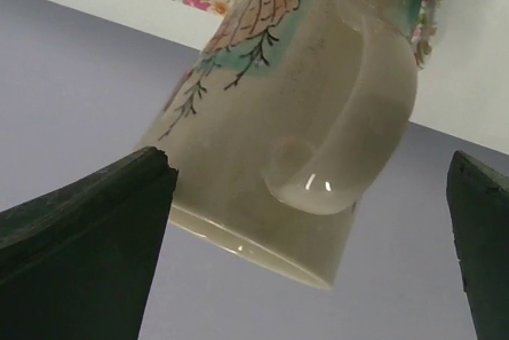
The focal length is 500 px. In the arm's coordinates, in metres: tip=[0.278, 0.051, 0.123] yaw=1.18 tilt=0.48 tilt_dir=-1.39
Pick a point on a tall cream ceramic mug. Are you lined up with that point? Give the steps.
Tall cream ceramic mug: at (279, 125)
Where the gripper would land: (304, 159)
Error right in the image ≈ -0.013 m
Error up in the image ≈ -0.007 m, ignoring height (the point only appears above the landing spot because of the viewpoint)
Image right, in the arm's axes = (cos(yaw), sin(yaw)) = (cos(1.18), sin(1.18)) = (0.381, 0.925)
Image up, in the arm's axes = (-sin(yaw), cos(yaw)) = (-0.925, 0.381)
Move = error right · image right + error up · image up = -0.013 · (0.381, 0.925) + (-0.007) · (-0.925, 0.381) = (0.002, -0.015) m
New position = tip + move = (0.278, 0.051) + (0.002, -0.015) = (0.280, 0.036) m
Distance to move = √(0.002² + (-0.015)²) = 0.015 m
Lined up (within 0.02 m)? 0.015 < 0.02, so yes
